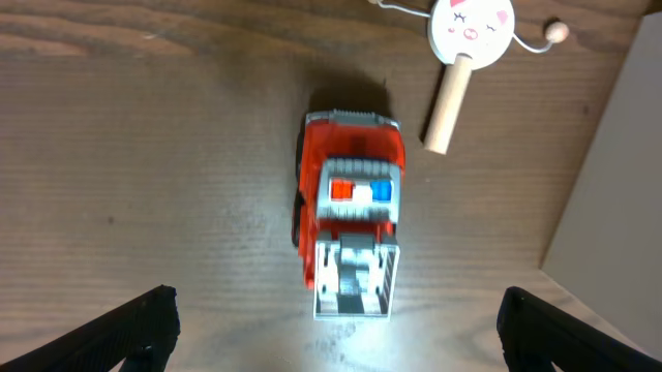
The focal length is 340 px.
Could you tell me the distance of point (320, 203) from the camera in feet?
0.51

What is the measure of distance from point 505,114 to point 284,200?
0.16 m

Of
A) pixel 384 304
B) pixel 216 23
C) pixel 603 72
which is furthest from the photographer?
pixel 603 72

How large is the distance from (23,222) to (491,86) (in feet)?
1.05

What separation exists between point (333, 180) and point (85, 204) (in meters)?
0.18

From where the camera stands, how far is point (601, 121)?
0.23 metres

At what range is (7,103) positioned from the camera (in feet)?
0.65

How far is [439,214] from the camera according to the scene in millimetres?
238

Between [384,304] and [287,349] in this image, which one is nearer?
[384,304]

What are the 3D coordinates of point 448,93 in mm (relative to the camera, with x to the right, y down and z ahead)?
(69, -57, 204)

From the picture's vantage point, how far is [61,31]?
191mm

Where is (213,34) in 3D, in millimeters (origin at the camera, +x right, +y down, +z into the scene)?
(-71, -90, 197)

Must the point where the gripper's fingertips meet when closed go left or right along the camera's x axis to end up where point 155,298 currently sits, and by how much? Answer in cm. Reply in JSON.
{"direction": "left", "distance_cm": 4.5}

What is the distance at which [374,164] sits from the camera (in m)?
0.16

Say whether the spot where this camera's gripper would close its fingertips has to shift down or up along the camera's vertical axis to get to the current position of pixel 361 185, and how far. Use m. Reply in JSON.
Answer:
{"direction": "up", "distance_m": 0.034}

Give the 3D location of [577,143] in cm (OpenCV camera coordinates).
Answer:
(17.0, -3.1, 23.2)

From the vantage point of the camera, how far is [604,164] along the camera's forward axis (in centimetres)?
21.7

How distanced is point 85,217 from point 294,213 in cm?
13.8

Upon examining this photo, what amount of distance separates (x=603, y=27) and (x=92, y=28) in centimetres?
31.2

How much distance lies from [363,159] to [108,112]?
162 millimetres

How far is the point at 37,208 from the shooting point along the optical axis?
0.22m

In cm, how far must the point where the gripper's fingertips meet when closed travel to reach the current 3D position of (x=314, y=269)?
6.5

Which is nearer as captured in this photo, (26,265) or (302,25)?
(302,25)

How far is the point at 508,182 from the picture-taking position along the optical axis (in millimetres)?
236

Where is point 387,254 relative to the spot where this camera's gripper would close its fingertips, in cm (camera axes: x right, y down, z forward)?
(2.6, -0.2, 6.1)

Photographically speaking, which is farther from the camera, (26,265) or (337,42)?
(26,265)

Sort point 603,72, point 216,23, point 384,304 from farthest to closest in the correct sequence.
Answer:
point 603,72
point 216,23
point 384,304
